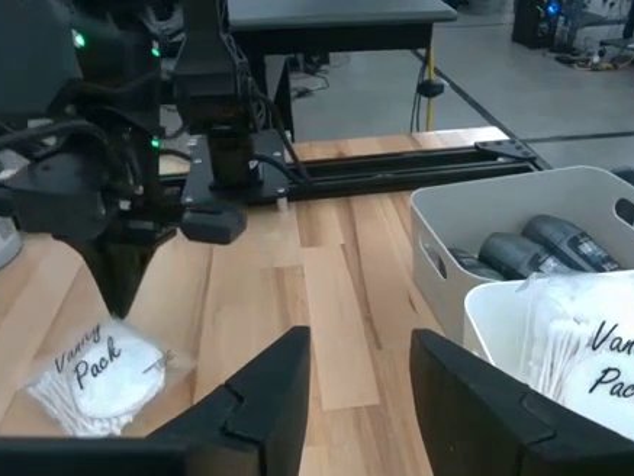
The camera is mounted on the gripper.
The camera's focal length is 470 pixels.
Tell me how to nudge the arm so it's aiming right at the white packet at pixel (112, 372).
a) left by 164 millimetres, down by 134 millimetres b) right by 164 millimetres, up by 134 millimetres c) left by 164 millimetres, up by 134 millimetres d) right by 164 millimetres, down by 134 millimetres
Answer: a
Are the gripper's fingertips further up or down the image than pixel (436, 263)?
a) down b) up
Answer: a
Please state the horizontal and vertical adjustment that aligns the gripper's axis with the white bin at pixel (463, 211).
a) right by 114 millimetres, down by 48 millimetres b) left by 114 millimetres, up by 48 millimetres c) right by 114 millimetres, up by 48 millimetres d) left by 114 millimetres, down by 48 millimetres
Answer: a
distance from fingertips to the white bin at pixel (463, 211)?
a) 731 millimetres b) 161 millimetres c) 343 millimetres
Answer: c
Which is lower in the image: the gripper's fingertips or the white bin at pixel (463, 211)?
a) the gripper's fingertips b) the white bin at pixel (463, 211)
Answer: a
